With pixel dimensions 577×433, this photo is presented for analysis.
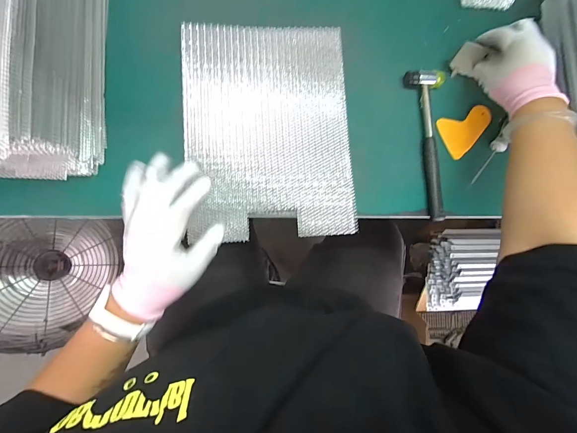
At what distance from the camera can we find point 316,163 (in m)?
0.47

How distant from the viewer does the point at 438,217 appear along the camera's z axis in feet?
1.55

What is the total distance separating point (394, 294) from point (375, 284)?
0.169 feet

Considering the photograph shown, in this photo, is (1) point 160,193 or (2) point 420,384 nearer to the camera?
(2) point 420,384

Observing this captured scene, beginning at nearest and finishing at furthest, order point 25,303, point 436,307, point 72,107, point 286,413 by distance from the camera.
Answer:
point 286,413 → point 72,107 → point 436,307 → point 25,303

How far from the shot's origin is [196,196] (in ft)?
1.00

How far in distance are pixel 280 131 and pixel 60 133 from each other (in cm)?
28.1

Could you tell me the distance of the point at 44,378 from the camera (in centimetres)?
31.4

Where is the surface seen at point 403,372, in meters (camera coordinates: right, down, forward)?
(0.099, 0.134, 0.259)

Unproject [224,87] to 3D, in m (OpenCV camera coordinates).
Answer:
(-0.098, -0.198, 0.461)

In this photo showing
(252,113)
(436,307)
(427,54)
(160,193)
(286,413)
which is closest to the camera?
(286,413)

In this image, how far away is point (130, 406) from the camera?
22.4 centimetres

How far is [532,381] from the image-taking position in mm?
213

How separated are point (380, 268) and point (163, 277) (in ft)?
1.57

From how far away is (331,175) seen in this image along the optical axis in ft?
1.54

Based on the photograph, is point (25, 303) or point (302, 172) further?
point (25, 303)

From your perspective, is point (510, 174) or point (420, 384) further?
point (510, 174)

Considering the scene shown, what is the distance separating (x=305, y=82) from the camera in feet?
1.56

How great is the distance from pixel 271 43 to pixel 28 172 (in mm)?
384

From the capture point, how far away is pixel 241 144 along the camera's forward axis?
1.487 ft

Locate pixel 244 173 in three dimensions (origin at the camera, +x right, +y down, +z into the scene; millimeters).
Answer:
(-66, -65, 451)

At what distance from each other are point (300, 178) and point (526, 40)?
357mm

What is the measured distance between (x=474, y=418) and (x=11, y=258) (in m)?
0.98
